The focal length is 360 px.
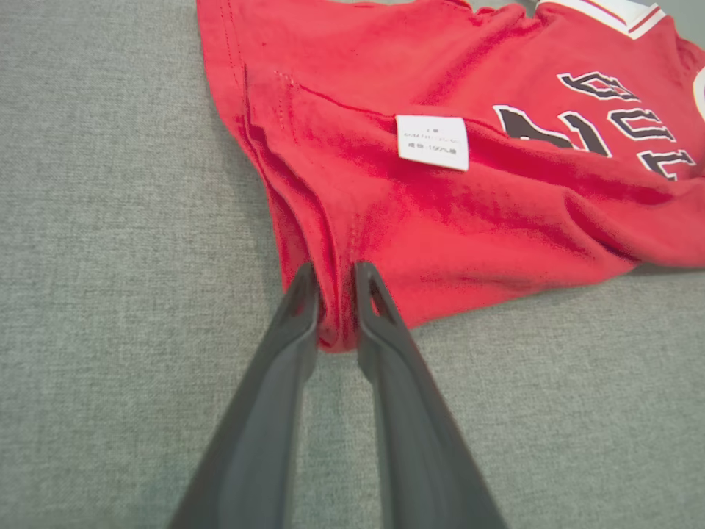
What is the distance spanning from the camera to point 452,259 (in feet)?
0.484

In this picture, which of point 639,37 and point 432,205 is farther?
point 639,37

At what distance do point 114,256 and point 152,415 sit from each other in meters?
0.058

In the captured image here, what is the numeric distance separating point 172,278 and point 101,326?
2.8cm

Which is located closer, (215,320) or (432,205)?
(215,320)

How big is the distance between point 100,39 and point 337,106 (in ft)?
0.406

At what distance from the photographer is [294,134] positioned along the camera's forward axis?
0.146 meters

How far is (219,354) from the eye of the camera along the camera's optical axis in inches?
4.83

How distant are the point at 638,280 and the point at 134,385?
0.766ft

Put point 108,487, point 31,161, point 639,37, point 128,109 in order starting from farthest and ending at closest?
1. point 639,37
2. point 128,109
3. point 31,161
4. point 108,487

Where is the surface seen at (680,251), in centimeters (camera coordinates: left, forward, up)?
(-16.8, 19.0, 0.7)

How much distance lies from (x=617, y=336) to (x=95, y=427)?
0.707 feet

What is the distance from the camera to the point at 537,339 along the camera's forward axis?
16.1 cm

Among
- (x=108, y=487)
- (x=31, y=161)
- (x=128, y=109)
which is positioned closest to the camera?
(x=108, y=487)

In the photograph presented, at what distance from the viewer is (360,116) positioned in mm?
154

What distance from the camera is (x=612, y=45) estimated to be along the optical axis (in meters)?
0.281

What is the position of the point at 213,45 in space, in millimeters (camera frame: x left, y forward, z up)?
(68, 165, 108)

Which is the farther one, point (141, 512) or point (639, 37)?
point (639, 37)

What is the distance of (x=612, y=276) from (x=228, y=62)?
21.2 cm

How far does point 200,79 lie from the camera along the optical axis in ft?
0.538

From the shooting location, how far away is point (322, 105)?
151mm

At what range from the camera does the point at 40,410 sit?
0.337 feet

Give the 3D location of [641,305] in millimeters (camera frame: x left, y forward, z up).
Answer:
(-143, 185, -20)
